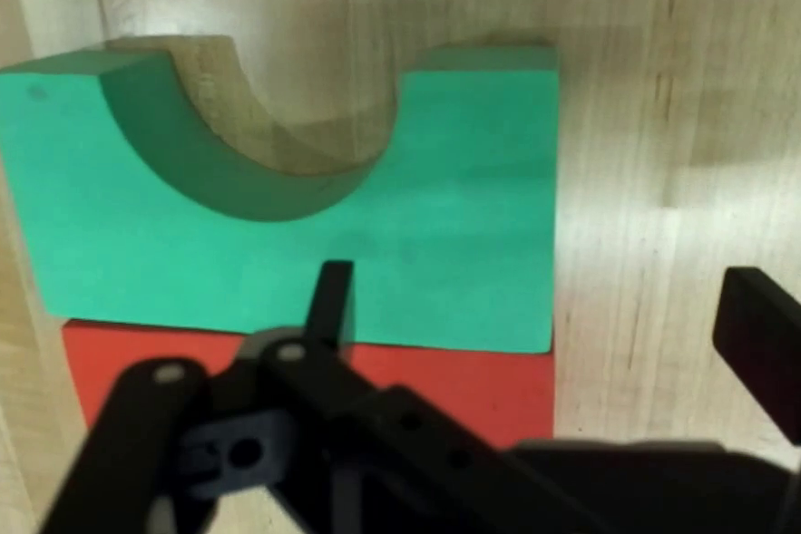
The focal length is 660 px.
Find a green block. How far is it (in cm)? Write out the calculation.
Pixel: (272, 268)
Opposite edges: (13, 200), (555, 200)
Size in the image = 555 - 13 = 542 px
True size ≈ 15.0 cm
Distance = focal length * true size / size in the image = 660 * 15.0 / 542 = 18.3 cm
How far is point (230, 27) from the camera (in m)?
0.196
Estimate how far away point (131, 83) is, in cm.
18.1
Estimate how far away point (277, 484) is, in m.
0.113
